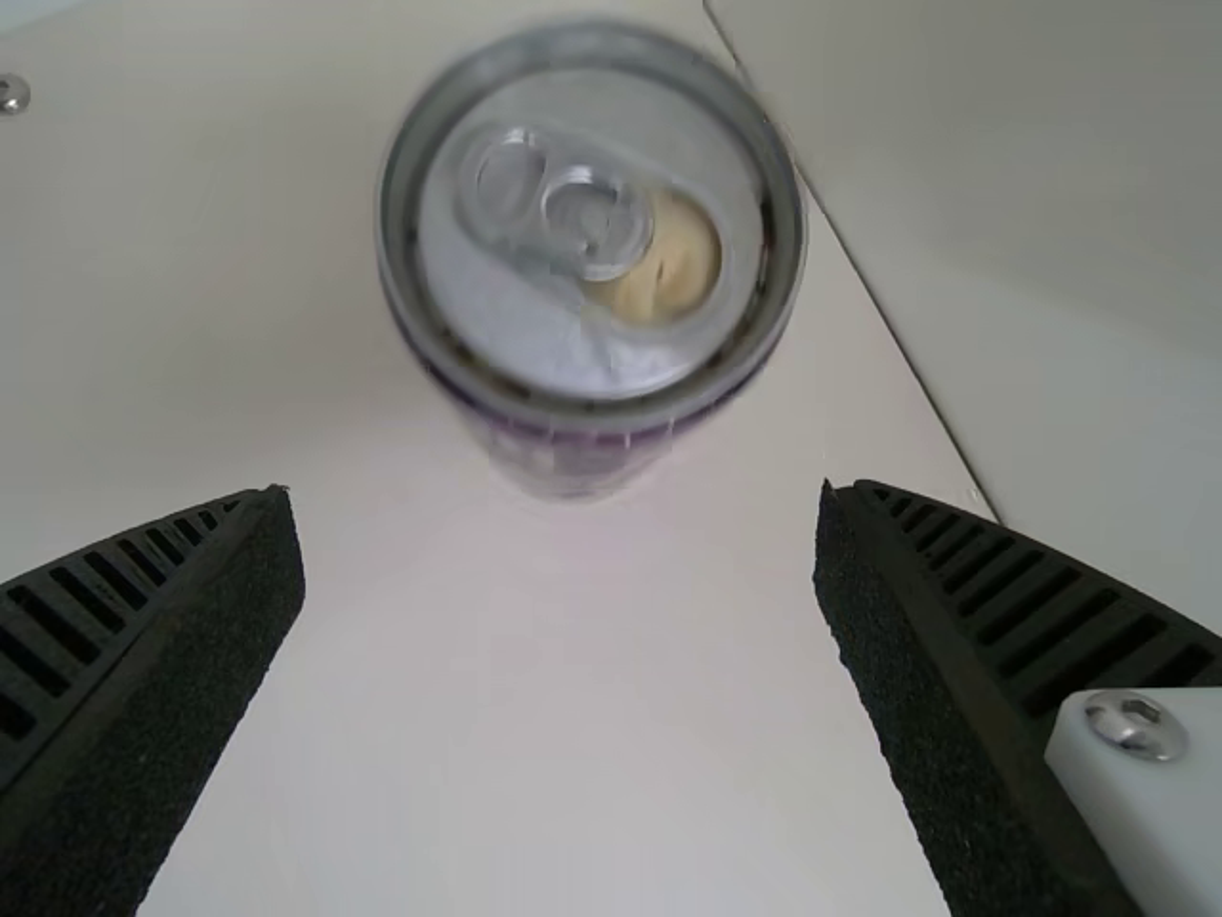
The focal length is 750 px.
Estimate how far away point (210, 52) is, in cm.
24.5
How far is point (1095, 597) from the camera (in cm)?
8.2
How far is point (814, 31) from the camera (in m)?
0.244
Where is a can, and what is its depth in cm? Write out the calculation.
Position in the image: (583, 161)
Opposite edges: (458, 63), (721, 405)
Apparent span = √((721 − 458)² + (405 − 63)²) = 431 px
Physical span ≈ 14.4 cm
Depth = focal length × physical span ÷ apparent span = 750 × 14.4 ÷ 431 = 25.1 cm
